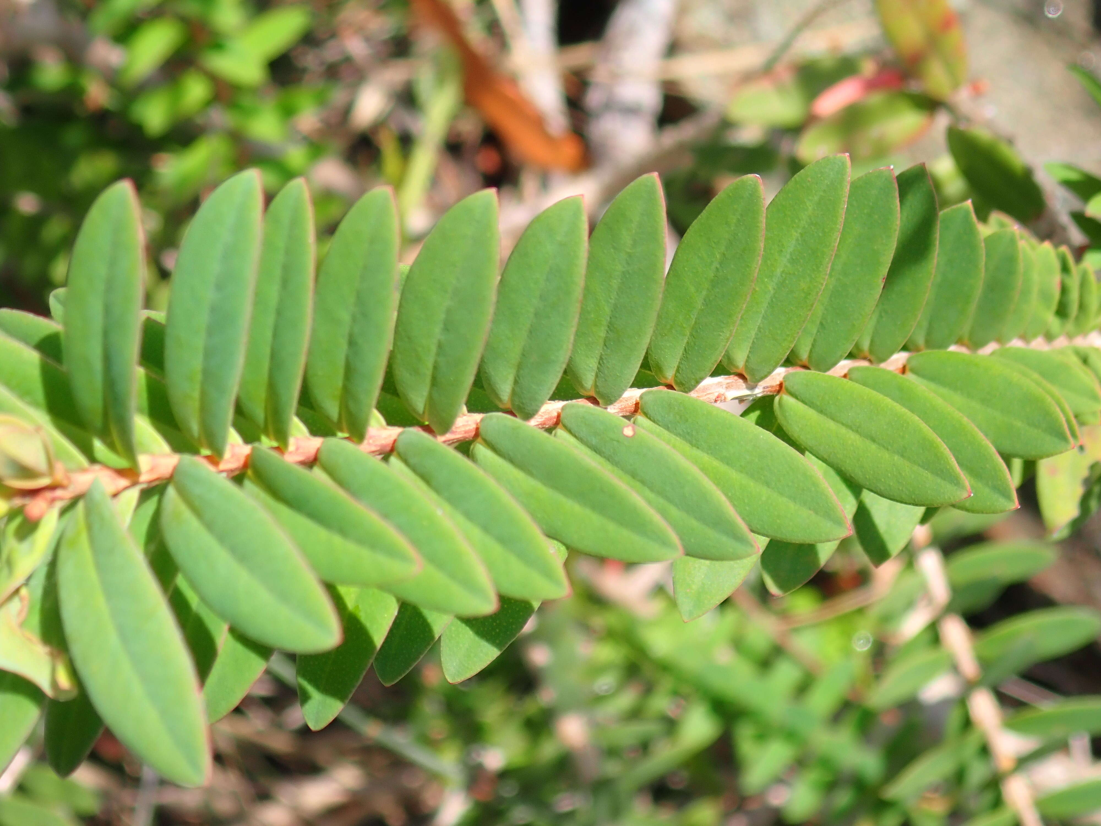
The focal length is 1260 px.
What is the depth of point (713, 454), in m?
0.131
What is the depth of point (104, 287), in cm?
11.7
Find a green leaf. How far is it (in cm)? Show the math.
Location: (130, 644)
Opposite edges: (77, 506), (185, 783)
Span in pixels = sqrt((185 - 77)^2 + (783 - 506)^2) = 297 px
Real span: about 2.6 cm
Distance from the camera = focal length * real span / span in pixels = 1260 * 2.6 / 297 = 11.0 cm
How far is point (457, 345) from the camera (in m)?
0.126
